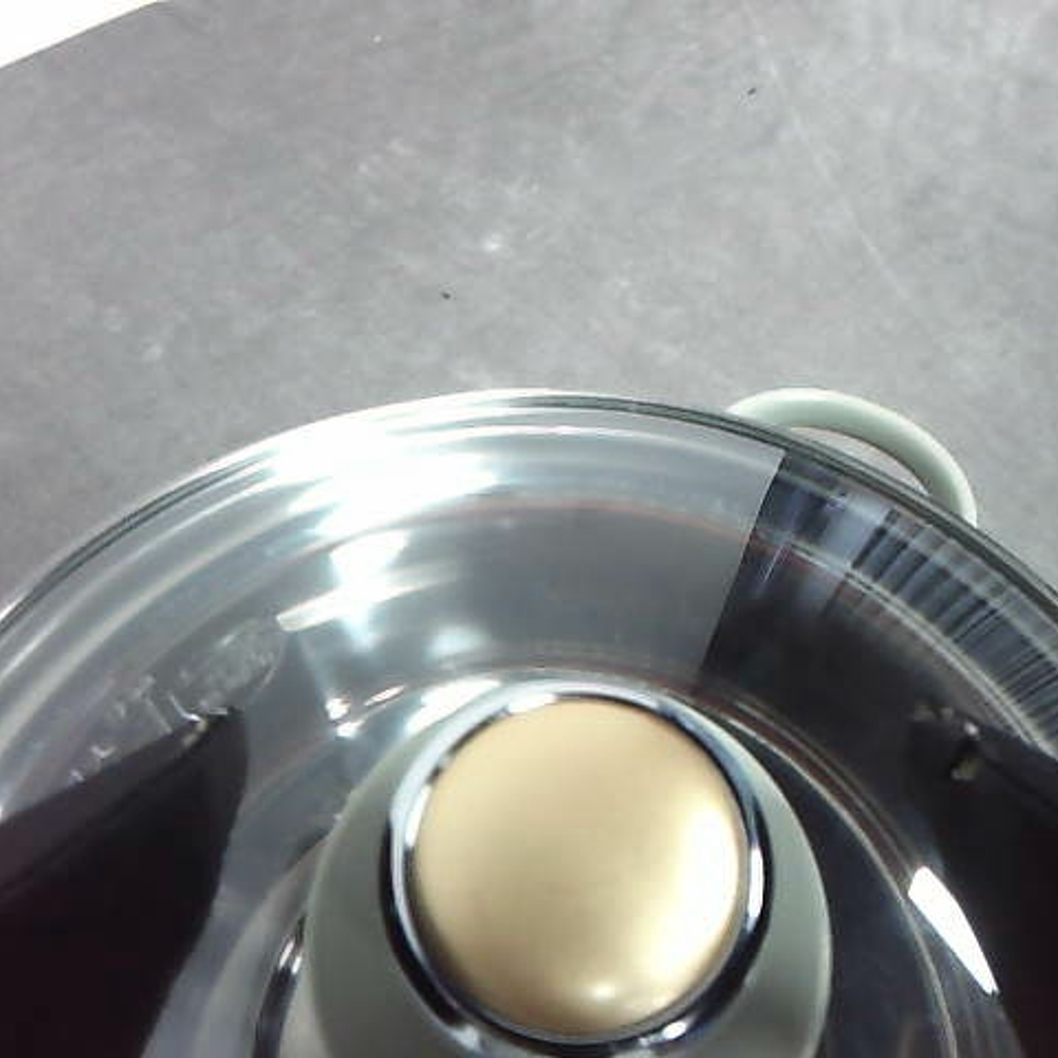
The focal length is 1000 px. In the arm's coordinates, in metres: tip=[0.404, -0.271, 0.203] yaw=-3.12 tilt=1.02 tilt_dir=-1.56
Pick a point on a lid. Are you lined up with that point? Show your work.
Lid: pixel (369, 583)
Spot straight below the gripper: (578, 732)
Gap right in the picture: about -0.046 m
Gap up in the picture: about 0.065 m
Picture right, in the arm's axes = (cos(yaw), sin(yaw)) = (cos(-3.12), sin(-3.12)) = (-1.000, -0.022)
Picture up, in the arm's axes = (-sin(yaw), cos(yaw)) = (0.022, -1.000)
Move = gap right * picture right + gap up * picture up = -0.046 * (-1.000, -0.022) + 0.065 * (0.022, -1.000) = (0.047, -0.064) m
New position = tip + move = (0.404, -0.271) + (0.047, -0.064) = (0.451, -0.335) m
Distance to move = sqrt(0.047^2 + (-0.064)^2) = 0.079 m
Lined up (within 0.02 m)? 0.079 >= 0.02, so no
